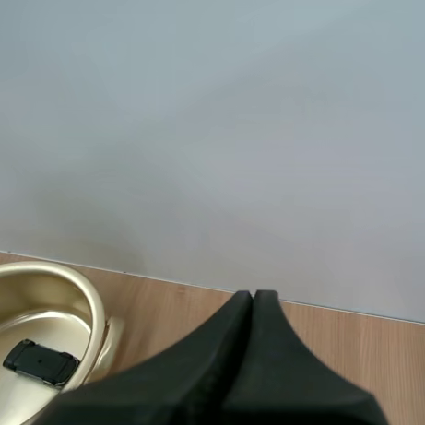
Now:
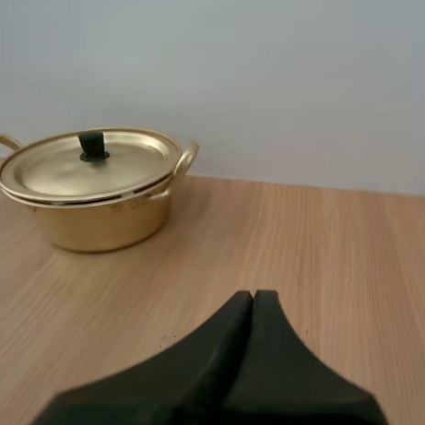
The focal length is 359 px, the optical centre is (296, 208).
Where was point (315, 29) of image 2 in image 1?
[287, 181]
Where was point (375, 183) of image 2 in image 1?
[358, 310]
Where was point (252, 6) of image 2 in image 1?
[196, 149]
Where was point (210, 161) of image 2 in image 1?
[163, 272]
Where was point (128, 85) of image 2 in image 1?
[47, 201]
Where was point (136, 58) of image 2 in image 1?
[50, 180]
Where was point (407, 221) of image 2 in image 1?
[384, 380]
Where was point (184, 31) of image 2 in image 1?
[107, 163]
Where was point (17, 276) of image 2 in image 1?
out of view
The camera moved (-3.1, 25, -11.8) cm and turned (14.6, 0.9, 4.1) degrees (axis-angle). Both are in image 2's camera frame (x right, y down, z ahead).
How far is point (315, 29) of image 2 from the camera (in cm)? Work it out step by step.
Same point in image 1: (287, 181)
Lens distortion: small
Corrected for the turn = (287, 181) rotated by (-14.6, -0.9, -4.1) degrees = (283, 274)
Disparity in y = 274 - 29 = 245 px
Pixels from centre = 274 - 208 = 66 px
Depth = (focal length · move down - pixels from centre · move ahead) / disparity = (359 · 25 - 66 · (-11.8)) / 245 = (8975 - (-778.8)) / 245 = 9753.8 / 245 = 39.8 cm
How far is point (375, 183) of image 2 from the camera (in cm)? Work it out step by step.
Same point in image 1: (358, 310)
Lens distortion: small
Corrected for the turn = (358, 310) rotated by (-14.6, -0.9, -4.1) degrees = (370, 413)
Disparity in y = 413 - 183 = 230 px
Pixels from centre = 413 - 208 = 205 px
Depth = (focal length · move down - pixels from centre · move ahead) / disparity = (359 · 25 - 205 · (-11.8)) / 230 = (8975 - (-2419)) / 230 = 11394 / 230 = 49.5 cm
